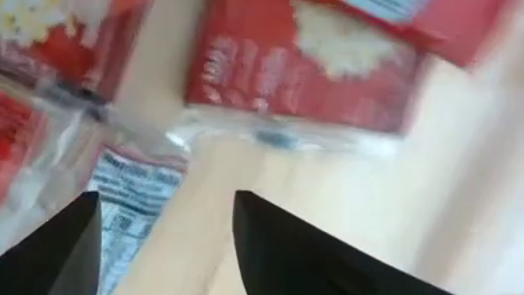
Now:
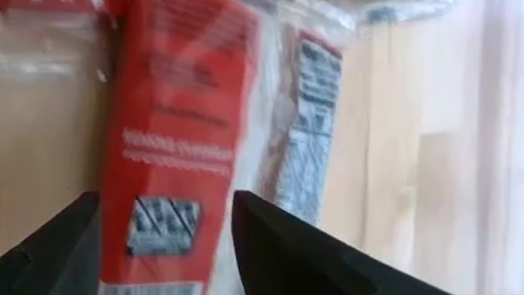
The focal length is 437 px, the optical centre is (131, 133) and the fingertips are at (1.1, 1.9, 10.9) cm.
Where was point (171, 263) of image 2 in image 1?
out of view
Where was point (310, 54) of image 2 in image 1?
[113, 162]
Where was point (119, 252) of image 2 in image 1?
out of view
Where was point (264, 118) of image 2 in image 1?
[26, 204]
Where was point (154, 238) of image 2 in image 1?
out of view
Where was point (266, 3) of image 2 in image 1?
[60, 105]
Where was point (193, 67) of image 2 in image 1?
out of view
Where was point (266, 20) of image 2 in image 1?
[53, 122]
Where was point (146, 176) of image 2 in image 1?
out of view
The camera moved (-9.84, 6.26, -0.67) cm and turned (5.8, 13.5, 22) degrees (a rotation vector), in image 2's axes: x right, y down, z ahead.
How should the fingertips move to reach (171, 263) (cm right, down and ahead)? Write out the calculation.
Match in image 1: out of view, so can't triangulate
Depth by eye: about 13.1 cm
Right of the camera = (x - centre x) * depth / focal length = (171 - 131) * 13.1 / 437 = 1.2 cm
Down from the camera = (y - centre y) * depth / focal length = (263 - 133) * 13.1 / 437 = 3.9 cm
From the fingertips = (right, down, depth) - fingertips = (1.2, 3.9, 13.1) - (1.1, 1.9, 10.9) = (0.1, 2.0, 2.2) cm
If I closed now, would that point be between the fingertips? no
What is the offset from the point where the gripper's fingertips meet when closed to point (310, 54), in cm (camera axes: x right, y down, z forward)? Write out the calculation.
Match in image 1: (113, 162)
Lens distortion: small
With the camera's turn undone = (113, 162) rotated by (-5.8, -13.5, -22) degrees = (30, 233)
Disparity in x = 30 - 310 = -280 px
Pixels from centre = 30 - 131 = -101 px
Depth = (focal length * move right - pixels from centre * move ahead) / disparity = (437 * (-9.84) - (-101) * (-0.67)) / (-280) = (-4300.08 - 67.67) / (-280) = -4367.75 / (-280) = 15.6 cm
Right of the camera = (x - centre x) * depth / focal length = (310 - 131) * 15.6 / 437 = 6.4 cm
Down from the camera = (y - centre y) * depth / focal length = (54 - 133) * 15.6 / 437 = -2.8 cm
From the fingertips = (right, down, depth) - fingertips = (6.4, -2.8, 15.6) - (1.1, 1.9, 10.9) = (5.3, -4.7, 4.7) cm
If I closed now, would that point be between the fingertips? no
